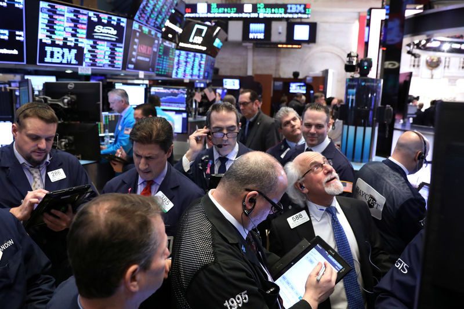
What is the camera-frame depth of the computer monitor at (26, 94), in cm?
385.5
